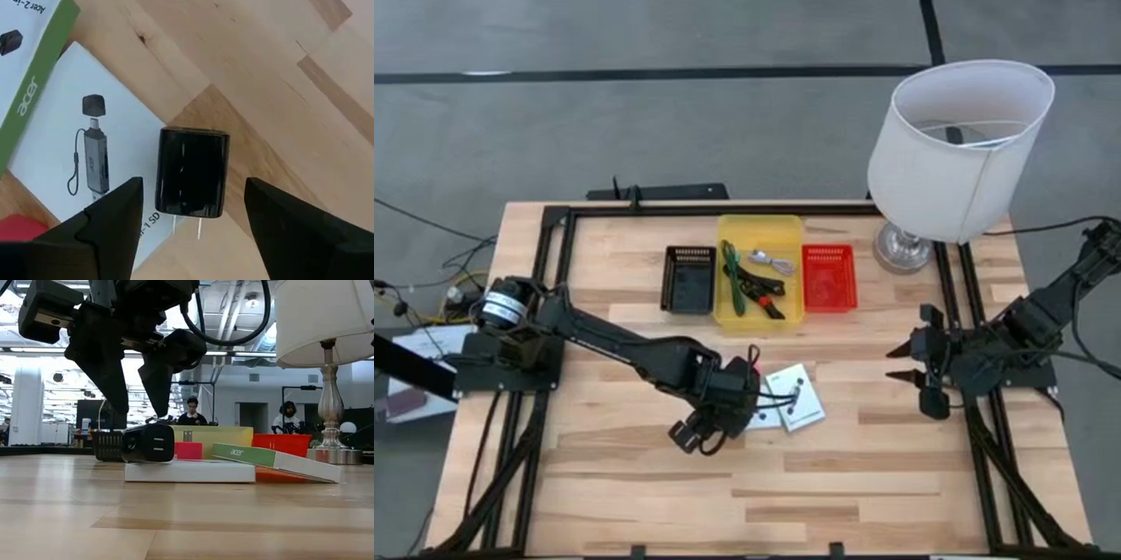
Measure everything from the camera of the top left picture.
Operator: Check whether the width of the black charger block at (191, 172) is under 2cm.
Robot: no
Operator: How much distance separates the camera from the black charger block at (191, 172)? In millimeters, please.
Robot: 122mm
